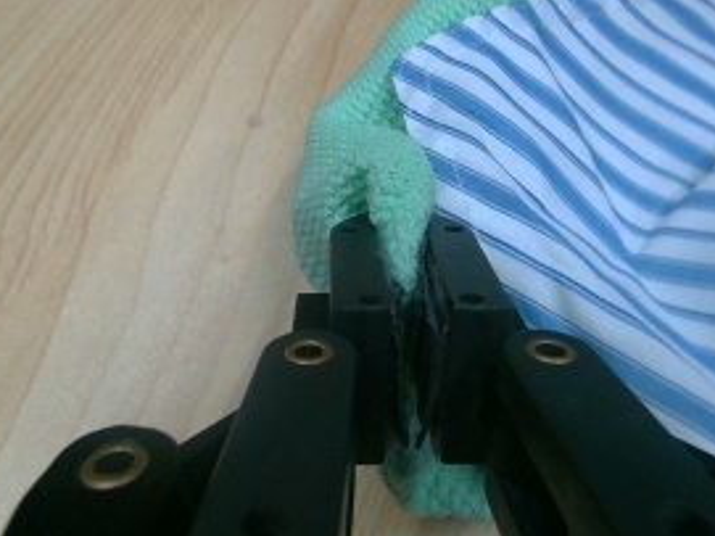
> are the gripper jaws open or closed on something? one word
Closed
> How far into the scene is the striped cloth near (x=668, y=180), counting from the camera? (Unit: meters) Round it. Just the number.
0.12
> depth of the spot at (x=64, y=431)
(Unit: meters) Round it. Just the number.
0.12
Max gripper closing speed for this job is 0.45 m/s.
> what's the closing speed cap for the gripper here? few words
0.45 m/s max
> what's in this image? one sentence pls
A black gripper is pinching some fabric on a light wood-grain surface.
> Are the camera and the spot at (x=77, y=212) more than 0.065 metres apart?
Yes.
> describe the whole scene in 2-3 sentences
A close-up view looks down past a black two-jaw gripper at a pale wood-grain surface. The jaws are holding a bunched part of a textured green cloth. A white fabric with blue stripes lies next to it on the right.
> depth of the spot at (x=241, y=183)
(Unit: meters) Round it. Just the number.
0.14
